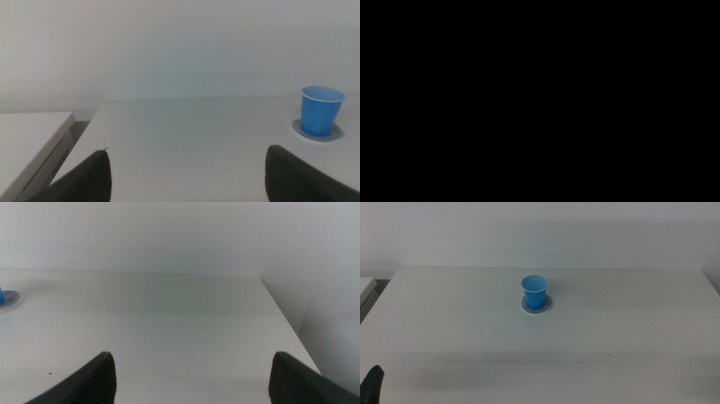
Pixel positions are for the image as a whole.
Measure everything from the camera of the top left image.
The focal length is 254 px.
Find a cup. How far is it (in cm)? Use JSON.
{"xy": [321, 110], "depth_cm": 44.2}
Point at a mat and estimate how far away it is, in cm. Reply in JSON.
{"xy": [336, 133], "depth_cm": 47.2}
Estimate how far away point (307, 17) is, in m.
0.566
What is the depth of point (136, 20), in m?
0.566
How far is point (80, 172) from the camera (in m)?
0.093
